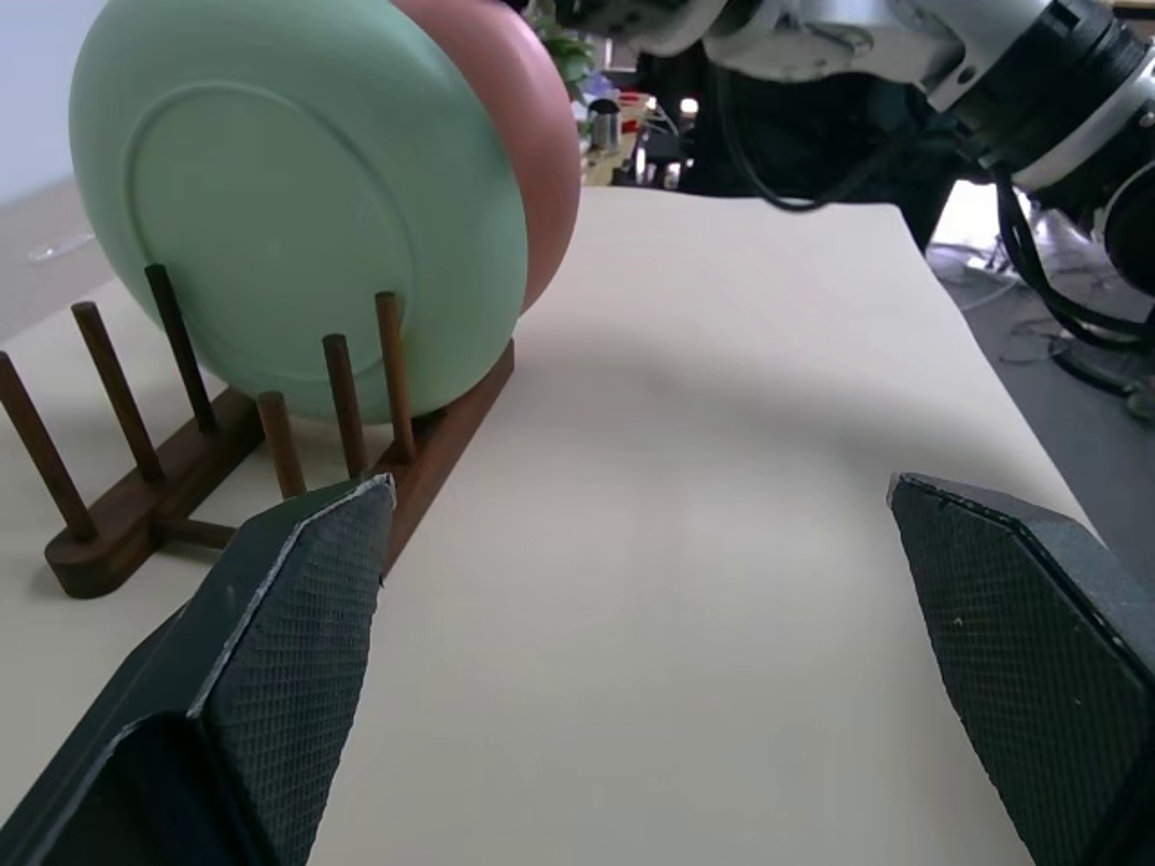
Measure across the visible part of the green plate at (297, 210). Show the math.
Actual size ≈ 17.9 cm
Edge pixels: (87, 210), (522, 210)
Size in the image = 522 - 87 = 435 px
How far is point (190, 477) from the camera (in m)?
0.303
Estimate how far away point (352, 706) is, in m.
0.083
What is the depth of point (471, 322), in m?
0.284
